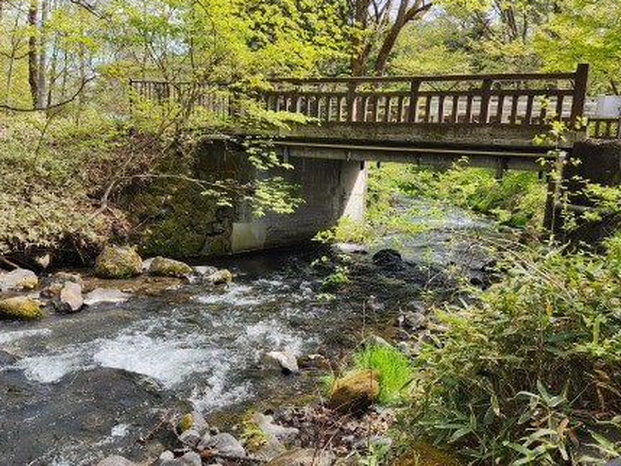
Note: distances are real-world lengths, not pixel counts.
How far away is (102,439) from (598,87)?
17.5 meters

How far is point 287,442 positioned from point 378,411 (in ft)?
3.21

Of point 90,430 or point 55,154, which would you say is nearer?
point 90,430

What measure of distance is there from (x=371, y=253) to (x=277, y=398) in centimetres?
966

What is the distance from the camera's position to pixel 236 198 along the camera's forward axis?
14091 mm

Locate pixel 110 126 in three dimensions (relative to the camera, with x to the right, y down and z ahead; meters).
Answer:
(-5.32, -2.83, 14.50)

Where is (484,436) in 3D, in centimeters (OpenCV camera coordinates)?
(109, 128, 327)

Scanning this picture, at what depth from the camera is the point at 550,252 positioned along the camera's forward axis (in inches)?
165

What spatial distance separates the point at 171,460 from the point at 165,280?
6.81 m

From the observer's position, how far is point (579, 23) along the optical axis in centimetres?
1236

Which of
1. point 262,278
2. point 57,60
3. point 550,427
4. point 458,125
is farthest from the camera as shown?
point 57,60

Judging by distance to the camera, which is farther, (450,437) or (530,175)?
(530,175)

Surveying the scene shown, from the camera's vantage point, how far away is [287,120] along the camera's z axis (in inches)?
519

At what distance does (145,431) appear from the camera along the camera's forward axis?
18.3 feet

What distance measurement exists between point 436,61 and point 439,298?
1314cm

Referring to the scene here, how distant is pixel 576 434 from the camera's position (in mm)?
3125

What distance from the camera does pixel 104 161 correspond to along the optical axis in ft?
44.7

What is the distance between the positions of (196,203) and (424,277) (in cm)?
621

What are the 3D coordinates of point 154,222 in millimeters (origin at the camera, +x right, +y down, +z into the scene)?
(-3901, -266, 13504)

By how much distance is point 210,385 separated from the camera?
22.1 ft

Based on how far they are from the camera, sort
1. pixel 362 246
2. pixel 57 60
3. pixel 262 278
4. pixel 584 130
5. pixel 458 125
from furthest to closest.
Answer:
pixel 57 60, pixel 362 246, pixel 262 278, pixel 458 125, pixel 584 130

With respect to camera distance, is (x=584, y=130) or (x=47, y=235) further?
(x=47, y=235)

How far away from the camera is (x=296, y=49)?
489 inches
